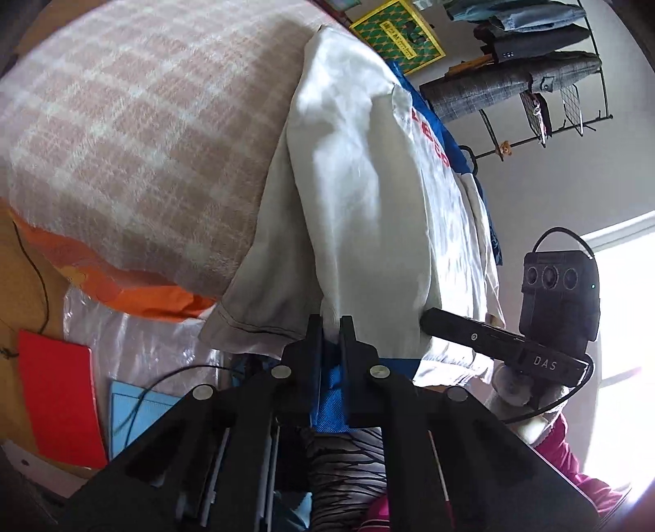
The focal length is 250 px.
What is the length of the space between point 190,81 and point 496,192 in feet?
5.993

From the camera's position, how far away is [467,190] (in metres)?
0.622

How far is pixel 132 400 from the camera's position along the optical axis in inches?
10.99

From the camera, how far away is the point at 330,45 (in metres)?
0.251

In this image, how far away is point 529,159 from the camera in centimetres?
112.8

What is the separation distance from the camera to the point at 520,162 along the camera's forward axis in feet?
3.865

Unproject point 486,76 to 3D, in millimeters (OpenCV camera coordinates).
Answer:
(681, -792, 700)

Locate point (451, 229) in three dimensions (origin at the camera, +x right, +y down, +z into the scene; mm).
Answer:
(232, -60, 434)

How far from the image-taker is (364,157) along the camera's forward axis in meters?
0.212

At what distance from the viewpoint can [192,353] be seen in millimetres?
380

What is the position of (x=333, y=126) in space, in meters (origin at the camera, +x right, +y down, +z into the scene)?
(0.005, -0.115, 0.193)

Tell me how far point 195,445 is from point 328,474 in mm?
396

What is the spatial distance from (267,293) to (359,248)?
6.8cm

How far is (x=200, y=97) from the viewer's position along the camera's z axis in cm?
14.5

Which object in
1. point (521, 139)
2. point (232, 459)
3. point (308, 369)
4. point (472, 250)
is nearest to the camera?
point (232, 459)

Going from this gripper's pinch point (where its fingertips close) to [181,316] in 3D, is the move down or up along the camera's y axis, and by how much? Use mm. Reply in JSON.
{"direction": "down", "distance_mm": 59}

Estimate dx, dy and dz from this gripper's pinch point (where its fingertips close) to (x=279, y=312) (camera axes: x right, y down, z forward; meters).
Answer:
(-0.029, -0.004, 0.020)

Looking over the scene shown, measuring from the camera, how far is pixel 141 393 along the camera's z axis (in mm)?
295

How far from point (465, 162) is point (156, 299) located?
838 mm

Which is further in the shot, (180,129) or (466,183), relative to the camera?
(466,183)

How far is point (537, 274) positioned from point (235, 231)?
0.852 feet

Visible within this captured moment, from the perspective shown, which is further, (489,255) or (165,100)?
(489,255)

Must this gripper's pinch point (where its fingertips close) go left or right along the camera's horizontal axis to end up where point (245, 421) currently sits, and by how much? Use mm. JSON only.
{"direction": "left", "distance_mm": 22}

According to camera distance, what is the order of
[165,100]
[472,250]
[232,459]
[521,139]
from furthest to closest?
[521,139] > [472,250] > [165,100] > [232,459]

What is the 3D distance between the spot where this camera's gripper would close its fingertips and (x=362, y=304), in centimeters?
4.1

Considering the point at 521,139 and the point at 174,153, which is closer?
the point at 174,153

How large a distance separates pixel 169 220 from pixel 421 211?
0.192 metres
